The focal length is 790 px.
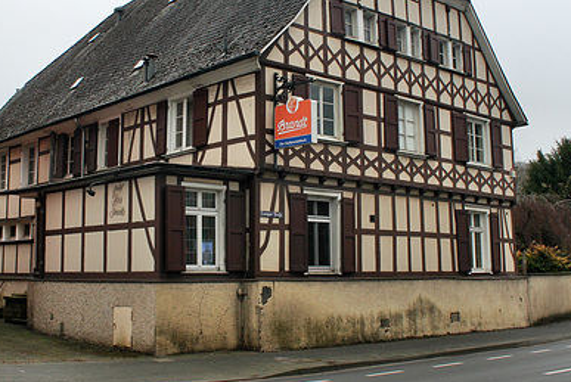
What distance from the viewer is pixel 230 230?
18331 millimetres

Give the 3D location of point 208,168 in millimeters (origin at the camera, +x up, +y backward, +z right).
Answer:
(504, -17912, -1745)

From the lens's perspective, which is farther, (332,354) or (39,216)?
(39,216)

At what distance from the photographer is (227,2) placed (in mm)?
23294

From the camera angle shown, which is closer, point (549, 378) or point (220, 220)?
point (549, 378)

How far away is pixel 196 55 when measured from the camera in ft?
68.7

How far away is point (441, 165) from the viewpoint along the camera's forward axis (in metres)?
24.2

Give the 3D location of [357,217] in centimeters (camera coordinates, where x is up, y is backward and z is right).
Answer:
(-69, -2098, 189)

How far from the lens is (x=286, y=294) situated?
18676 millimetres

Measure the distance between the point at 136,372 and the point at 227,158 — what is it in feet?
20.8

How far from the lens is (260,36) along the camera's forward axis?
19211 millimetres

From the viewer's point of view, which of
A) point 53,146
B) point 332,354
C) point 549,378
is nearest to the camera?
point 549,378

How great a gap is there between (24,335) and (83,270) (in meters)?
2.30

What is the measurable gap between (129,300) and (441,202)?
34.5 ft

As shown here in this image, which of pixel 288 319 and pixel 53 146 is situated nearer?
pixel 288 319

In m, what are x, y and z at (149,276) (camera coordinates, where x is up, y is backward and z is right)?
(-1.88, -17.37, -2.99)

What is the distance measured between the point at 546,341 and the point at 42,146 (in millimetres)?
17791

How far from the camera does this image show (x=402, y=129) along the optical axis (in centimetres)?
2325

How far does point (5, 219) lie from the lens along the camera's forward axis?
29.2m

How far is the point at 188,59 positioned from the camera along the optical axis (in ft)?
69.4

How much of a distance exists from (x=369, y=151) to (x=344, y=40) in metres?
3.06

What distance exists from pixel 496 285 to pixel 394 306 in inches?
212

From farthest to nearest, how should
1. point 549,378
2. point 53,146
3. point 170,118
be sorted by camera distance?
point 53,146
point 170,118
point 549,378
